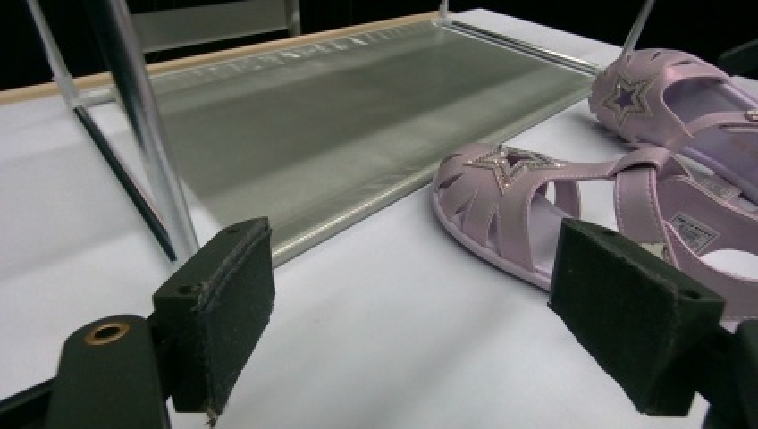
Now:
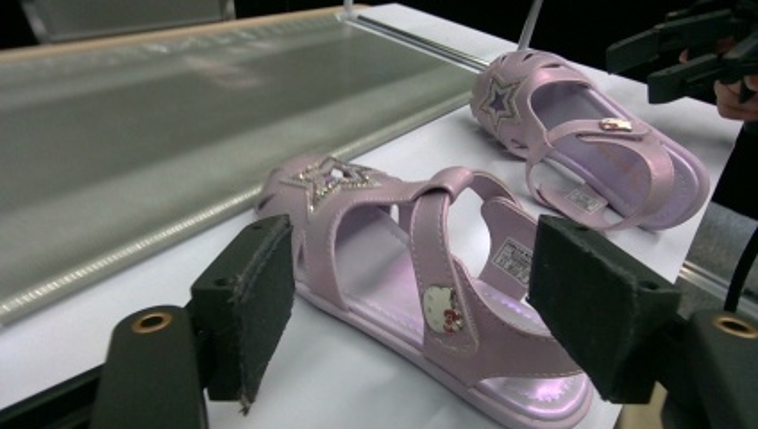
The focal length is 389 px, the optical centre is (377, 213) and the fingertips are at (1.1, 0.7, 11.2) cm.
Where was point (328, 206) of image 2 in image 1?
[520, 182]
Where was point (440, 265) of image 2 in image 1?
[650, 225]
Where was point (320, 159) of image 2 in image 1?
[496, 145]
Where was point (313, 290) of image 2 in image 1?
[502, 255]
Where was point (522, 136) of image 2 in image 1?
[653, 129]
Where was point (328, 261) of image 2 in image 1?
[523, 228]
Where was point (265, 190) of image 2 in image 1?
[444, 172]
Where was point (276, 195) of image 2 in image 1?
[462, 175]
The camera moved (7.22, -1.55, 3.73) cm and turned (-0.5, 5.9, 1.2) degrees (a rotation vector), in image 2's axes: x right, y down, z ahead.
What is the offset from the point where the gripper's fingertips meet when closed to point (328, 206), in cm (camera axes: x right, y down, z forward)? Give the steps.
Same point in image 1: (520, 182)
Lens distortion: small
With the camera's turn undone = (520, 182) rotated by (0.5, -5.9, -1.2) degrees = (475, 177)
Parallax in x = 475 - 328 = 147 px
Pixels from centre = 475 - 377 = 98 px
Depth = (focal length * move right - pixels from centre * move ahead) / parallax = (389 * 7.22 - 98 * 3.73) / 147 = (2808.58 - 365.54) / 147 = 2443.04 / 147 = 16.6 cm
Right of the camera = (x - centre x) * depth / focal length = (328 - 377) * 16.6 / 389 = -2.1 cm
Down from the camera = (y - centre y) * depth / focal length = (206 - 213) * 16.6 / 389 = -0.3 cm
From the fingertips = (right, down, depth) - fingertips = (-2.1, -0.3, 16.6) - (1.1, 0.7, 11.2) = (-3.2, -1.0, 5.4) cm
Between the fingers? no
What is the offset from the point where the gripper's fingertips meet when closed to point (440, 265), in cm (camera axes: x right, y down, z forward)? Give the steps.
Same point in image 1: (650, 225)
Lens distortion: small
With the camera's turn undone = (650, 225) rotated by (0.5, -5.9, -1.2) degrees = (594, 216)
Parallax in x = 594 - 440 = 154 px
Pixels from centre = 594 - 377 = 217 px
Depth = (focal length * move right - pixels from centre * move ahead) / parallax = (389 * 7.22 - 217 * 3.73) / 154 = (2808.58 - 809.41) / 154 = 1999.17 / 154 = 13.0 cm
Right of the camera = (x - centre x) * depth / focal length = (440 - 377) * 13.0 / 389 = 2.1 cm
Down from the camera = (y - centre y) * depth / focal length = (265 - 213) * 13.0 / 389 = 1.7 cm
From the fingertips = (right, down, depth) - fingertips = (2.1, 1.7, 13.0) - (1.1, 0.7, 11.2) = (1.0, 1.0, 1.8) cm
Between the fingers? maybe
